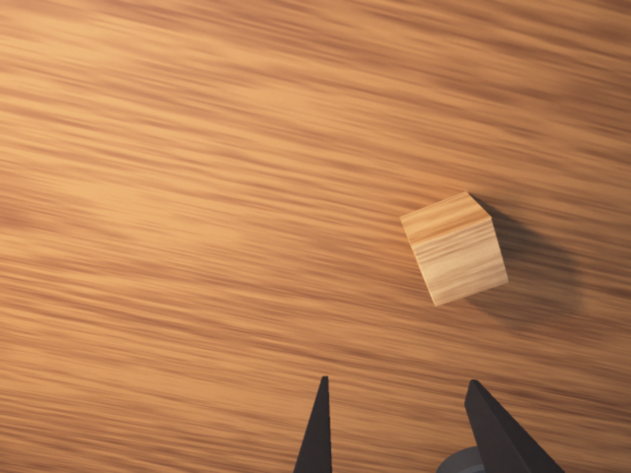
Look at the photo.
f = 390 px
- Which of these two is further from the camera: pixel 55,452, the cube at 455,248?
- Pixel 55,452.
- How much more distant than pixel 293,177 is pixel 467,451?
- 0.099m.
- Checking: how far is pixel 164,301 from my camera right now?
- 0.291m.
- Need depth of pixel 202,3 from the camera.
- 0.207m.
